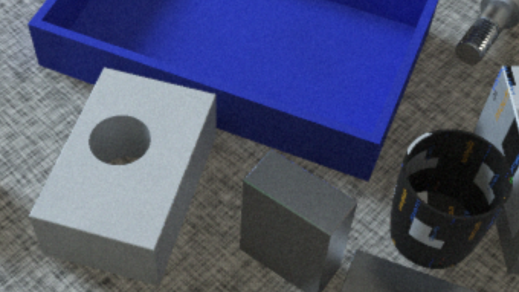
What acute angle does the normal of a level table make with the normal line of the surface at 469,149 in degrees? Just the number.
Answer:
89
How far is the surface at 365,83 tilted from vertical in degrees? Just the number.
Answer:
90
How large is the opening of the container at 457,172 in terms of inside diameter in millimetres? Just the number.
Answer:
57
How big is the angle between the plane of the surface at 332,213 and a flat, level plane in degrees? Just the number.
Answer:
0
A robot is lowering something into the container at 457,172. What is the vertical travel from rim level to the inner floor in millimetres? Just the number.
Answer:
59
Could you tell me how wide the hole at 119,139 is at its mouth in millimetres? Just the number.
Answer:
37
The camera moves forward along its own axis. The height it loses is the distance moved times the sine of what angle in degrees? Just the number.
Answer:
54
